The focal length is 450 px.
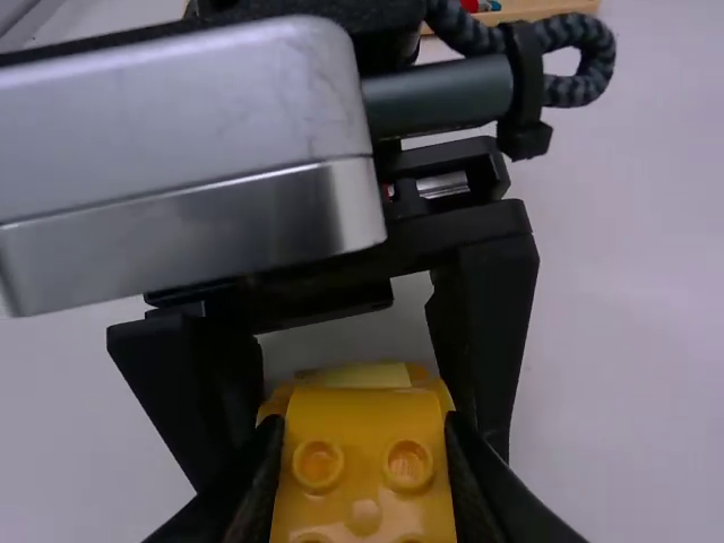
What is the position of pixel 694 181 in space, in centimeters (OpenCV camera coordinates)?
(17.6, -5.1, 23.4)

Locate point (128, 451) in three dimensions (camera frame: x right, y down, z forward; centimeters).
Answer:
(-8.2, 6.1, 15.3)

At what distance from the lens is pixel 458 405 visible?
0.122 metres

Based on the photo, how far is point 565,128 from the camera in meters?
0.276

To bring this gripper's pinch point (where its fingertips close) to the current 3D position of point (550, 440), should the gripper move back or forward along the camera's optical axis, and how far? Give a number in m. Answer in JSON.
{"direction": "forward", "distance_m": 0.053}

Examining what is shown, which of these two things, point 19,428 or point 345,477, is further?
point 19,428

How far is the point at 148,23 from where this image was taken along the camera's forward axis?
406 millimetres

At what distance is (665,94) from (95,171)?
360mm

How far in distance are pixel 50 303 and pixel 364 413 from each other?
0.197 ft

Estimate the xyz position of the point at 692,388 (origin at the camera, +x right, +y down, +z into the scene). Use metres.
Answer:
(0.117, 0.040, 0.157)

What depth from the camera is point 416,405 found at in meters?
0.094

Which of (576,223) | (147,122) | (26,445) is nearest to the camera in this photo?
(147,122)

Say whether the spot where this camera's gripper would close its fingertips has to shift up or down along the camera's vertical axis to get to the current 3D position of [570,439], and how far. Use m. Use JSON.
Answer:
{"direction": "down", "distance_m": 0.020}

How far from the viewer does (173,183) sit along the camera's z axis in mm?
49

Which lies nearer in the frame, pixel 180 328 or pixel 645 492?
pixel 180 328

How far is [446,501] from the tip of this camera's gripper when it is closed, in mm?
21

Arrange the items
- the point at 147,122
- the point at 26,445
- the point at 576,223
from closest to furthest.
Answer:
the point at 147,122, the point at 26,445, the point at 576,223

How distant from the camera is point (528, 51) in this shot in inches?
2.83

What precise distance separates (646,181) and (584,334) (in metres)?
0.116

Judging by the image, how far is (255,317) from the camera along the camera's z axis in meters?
0.126

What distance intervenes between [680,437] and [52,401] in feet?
0.740

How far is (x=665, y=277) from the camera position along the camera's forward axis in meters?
0.191

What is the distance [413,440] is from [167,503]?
0.328ft

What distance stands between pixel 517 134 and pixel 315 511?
0.077m

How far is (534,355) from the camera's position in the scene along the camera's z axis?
0.169 metres

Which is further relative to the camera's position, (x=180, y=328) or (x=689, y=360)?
(x=689, y=360)

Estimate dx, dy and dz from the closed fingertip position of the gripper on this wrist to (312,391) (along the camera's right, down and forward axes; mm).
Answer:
(-12, -9, 5)
